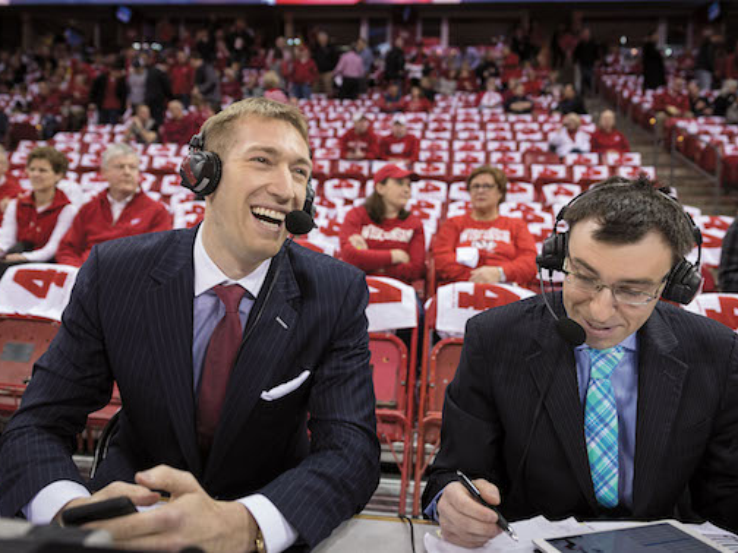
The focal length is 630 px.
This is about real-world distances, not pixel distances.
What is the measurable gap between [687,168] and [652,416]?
8.79 m

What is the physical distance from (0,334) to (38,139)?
30.9 feet

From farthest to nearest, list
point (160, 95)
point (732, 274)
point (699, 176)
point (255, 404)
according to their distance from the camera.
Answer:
point (160, 95) → point (699, 176) → point (732, 274) → point (255, 404)

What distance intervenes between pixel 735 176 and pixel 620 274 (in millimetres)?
8063

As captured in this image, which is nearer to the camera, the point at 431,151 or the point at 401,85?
the point at 431,151

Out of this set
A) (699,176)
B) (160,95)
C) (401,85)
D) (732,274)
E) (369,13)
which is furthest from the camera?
(369,13)

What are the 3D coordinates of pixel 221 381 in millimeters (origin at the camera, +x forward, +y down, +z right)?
(1450, 238, -334)

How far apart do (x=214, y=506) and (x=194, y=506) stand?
0.06m

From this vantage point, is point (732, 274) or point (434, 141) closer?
point (732, 274)

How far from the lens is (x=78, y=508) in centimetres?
99

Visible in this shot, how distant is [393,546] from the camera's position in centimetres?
114

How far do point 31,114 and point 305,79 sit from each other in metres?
5.72

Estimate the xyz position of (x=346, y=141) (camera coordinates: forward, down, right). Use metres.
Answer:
(9.15, -1.97, -0.32)

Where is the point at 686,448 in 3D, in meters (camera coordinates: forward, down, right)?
(1.42, 0.40, 0.73)

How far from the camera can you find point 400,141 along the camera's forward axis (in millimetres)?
8918

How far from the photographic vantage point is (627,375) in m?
1.47

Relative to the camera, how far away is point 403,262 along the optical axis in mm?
4181

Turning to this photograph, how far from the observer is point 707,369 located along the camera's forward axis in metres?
1.44

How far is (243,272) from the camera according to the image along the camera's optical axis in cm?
150

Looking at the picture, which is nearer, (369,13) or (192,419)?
(192,419)

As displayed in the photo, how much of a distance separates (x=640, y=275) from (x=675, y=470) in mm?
485

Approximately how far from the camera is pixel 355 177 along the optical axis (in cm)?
795

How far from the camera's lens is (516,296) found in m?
3.07
